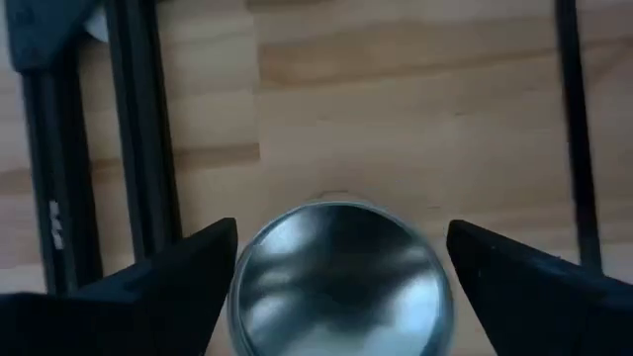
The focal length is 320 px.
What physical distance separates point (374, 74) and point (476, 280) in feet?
0.445

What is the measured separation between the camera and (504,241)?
0.087 m

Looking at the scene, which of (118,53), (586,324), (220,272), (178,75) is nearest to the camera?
(586,324)

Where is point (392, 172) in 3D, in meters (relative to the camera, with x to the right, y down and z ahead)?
(0.044, -0.005, 0.191)

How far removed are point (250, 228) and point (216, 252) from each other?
0.357ft

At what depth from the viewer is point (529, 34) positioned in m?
0.185

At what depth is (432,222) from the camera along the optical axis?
7.46 inches

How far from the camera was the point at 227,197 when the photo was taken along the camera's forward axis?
0.196 meters

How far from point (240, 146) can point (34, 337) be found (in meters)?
0.163

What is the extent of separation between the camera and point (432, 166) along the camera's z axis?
18.9cm

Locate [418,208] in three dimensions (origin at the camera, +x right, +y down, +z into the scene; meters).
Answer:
(0.060, 0.016, 0.190)

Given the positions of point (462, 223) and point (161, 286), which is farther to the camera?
point (462, 223)

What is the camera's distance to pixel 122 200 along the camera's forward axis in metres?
0.196

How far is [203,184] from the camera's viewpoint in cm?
19.7

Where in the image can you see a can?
(340,277)

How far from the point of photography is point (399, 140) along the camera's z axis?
19.0cm

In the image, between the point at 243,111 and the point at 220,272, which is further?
the point at 243,111

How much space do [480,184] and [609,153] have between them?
7.6 cm
